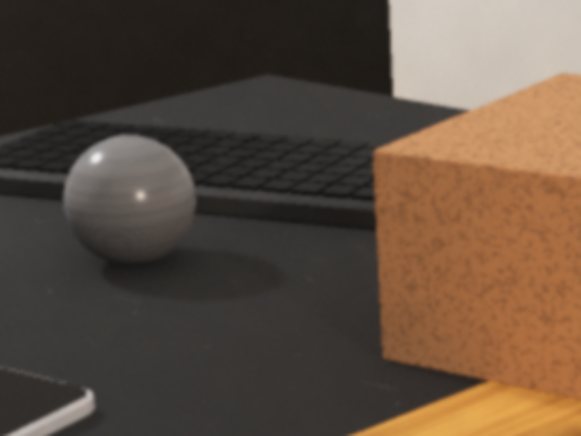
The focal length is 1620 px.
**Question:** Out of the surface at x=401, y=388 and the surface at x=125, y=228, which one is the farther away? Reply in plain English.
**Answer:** The surface at x=125, y=228 lies farther out.

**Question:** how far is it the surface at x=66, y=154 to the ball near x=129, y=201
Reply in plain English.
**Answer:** 217 millimeters

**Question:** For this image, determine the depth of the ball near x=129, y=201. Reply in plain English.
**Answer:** Roughly 811 millimeters.

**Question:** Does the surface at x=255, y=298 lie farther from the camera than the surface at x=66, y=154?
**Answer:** No.

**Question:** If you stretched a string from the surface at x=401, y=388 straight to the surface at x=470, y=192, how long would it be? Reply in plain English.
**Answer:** 88 millimeters

